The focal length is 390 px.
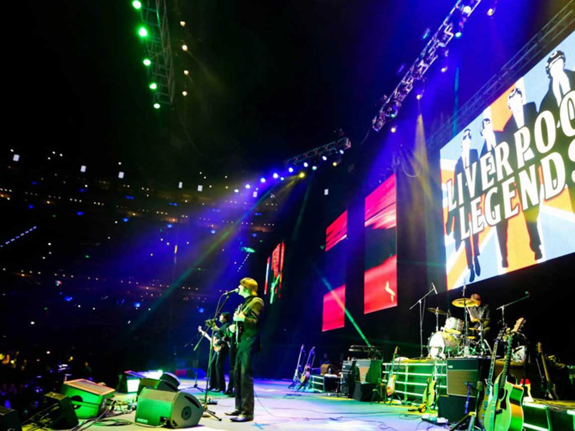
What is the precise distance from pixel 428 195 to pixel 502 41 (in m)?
3.45

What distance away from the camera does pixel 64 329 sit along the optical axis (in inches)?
752

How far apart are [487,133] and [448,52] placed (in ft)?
6.71

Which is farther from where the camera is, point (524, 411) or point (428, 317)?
point (428, 317)

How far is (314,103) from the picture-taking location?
1188 cm

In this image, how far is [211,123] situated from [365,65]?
687 cm

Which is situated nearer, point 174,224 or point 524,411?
point 524,411

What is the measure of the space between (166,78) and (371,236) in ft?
25.1

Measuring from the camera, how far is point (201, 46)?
10811 millimetres

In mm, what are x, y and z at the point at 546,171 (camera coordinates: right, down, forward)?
(3492, -589, 5260)

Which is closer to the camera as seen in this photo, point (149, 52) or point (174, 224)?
point (149, 52)

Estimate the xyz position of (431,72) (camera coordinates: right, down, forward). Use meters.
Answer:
(3.14, -3.12, 8.53)

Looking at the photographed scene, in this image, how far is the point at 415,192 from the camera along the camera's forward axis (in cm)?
967

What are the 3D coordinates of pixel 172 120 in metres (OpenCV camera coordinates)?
(-4.11, -3.38, 13.92)

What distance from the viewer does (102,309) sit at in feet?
75.9

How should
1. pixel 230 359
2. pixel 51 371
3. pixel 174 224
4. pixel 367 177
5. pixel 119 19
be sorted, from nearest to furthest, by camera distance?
pixel 230 359 < pixel 51 371 < pixel 119 19 < pixel 367 177 < pixel 174 224

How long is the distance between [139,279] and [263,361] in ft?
42.1

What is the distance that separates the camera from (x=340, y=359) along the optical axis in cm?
1248

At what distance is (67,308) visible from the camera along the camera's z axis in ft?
72.0

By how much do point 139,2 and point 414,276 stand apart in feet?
30.0

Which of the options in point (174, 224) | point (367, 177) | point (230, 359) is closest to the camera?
point (230, 359)

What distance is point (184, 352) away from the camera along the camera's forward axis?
1982 centimetres

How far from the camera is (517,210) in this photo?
5.81 metres
